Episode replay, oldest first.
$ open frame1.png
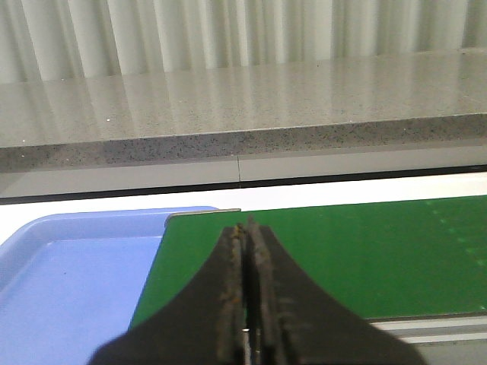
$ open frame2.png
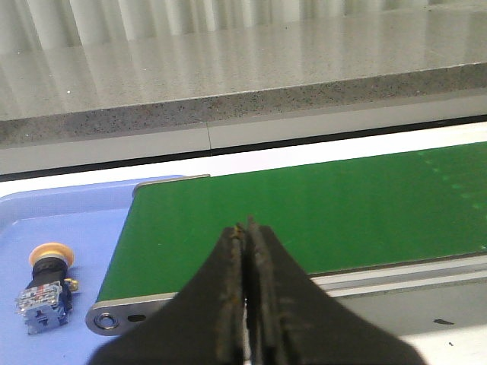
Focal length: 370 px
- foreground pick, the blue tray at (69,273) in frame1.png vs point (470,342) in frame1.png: Point (470,342) in frame1.png
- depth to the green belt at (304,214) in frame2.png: 31.1 cm
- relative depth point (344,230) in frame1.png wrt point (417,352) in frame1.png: 28.5 cm
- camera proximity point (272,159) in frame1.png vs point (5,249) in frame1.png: Point (5,249) in frame1.png
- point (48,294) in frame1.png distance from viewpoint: 38.9 cm
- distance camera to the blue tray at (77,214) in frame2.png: 45.8 cm
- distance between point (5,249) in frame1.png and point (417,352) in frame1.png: 47.1 cm
